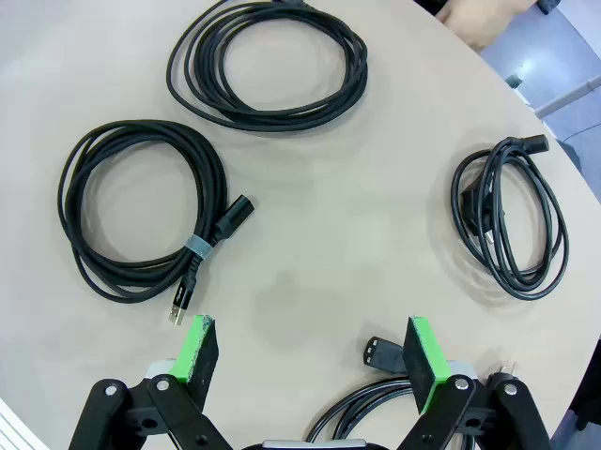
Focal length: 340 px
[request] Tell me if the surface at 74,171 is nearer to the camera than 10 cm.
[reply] no
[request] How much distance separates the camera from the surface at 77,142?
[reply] Roughly 23.4 cm.
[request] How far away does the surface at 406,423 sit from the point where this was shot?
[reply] About 25.3 cm.
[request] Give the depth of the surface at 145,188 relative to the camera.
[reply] I'd say 24.0 cm.
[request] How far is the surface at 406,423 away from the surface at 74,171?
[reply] My estimate is 34.3 cm.
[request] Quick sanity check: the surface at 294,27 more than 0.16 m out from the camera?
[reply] yes
